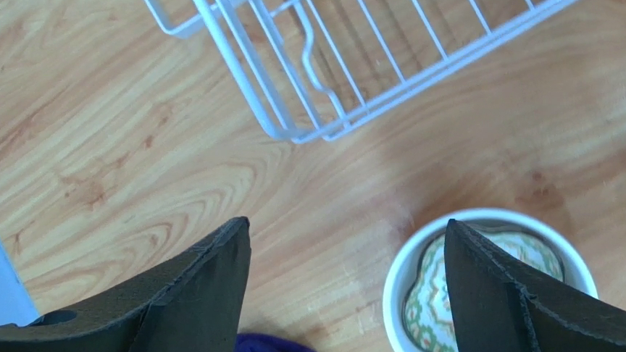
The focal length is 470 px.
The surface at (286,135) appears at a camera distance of 0.21 meters.
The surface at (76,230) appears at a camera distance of 0.41 meters.
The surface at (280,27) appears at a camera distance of 0.33 meters.
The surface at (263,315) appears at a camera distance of 0.36 meters.
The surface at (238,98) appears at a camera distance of 0.35 meters.
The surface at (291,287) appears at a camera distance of 0.35 meters.
